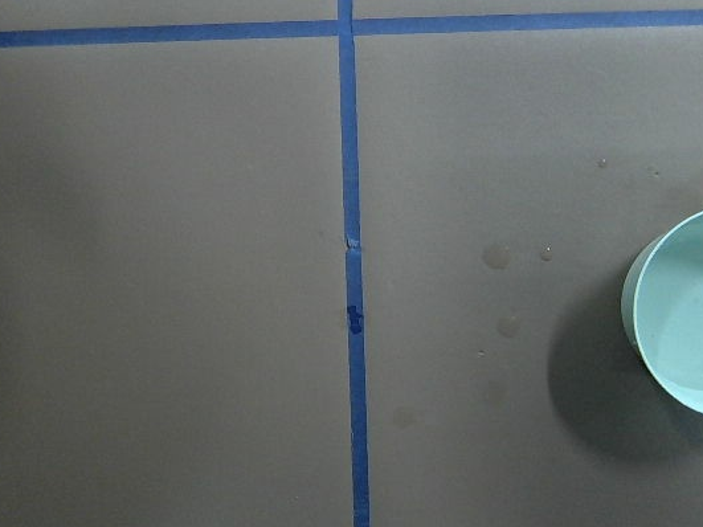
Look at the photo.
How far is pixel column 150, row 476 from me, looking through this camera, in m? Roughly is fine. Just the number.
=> 0.38
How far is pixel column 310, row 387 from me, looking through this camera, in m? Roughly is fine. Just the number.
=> 0.38
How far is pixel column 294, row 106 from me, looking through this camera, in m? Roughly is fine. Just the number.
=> 0.37
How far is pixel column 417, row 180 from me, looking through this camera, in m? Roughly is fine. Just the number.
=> 0.38
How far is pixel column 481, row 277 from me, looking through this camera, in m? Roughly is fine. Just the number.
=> 0.38
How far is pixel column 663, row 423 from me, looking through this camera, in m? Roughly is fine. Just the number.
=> 0.38
